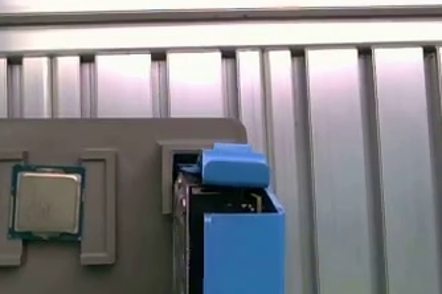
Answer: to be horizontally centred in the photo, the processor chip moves right.
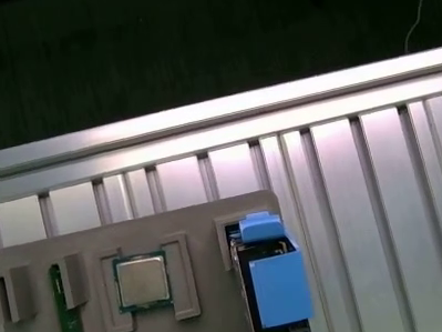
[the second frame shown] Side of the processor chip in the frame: left.
